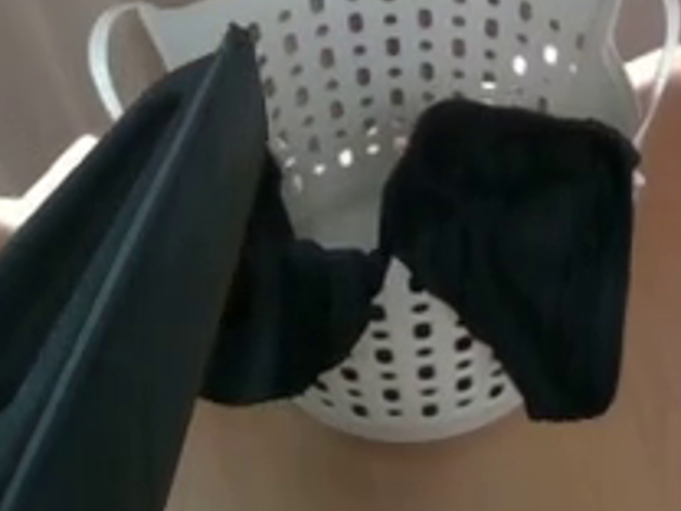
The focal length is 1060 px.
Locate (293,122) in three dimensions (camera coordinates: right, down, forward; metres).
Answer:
(-0.043, -0.133, 1.073)

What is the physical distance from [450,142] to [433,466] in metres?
0.378

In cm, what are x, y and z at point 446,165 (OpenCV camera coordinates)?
(7.9, -6.6, 77.1)

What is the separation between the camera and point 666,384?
104.1cm

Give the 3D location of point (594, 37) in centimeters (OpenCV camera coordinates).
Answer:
(23.4, -20.2, 94.8)

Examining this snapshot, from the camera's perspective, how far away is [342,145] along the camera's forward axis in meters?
1.135

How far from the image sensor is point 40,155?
1.251m

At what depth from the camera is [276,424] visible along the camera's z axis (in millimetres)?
1072

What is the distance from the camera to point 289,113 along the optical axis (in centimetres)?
106.0

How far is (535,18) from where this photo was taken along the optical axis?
996 mm

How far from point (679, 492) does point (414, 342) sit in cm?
32.0

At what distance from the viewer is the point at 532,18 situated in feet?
3.269

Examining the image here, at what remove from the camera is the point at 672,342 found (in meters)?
1.068

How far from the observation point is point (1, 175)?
1.223m

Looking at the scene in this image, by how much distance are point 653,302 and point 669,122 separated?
28.5 centimetres
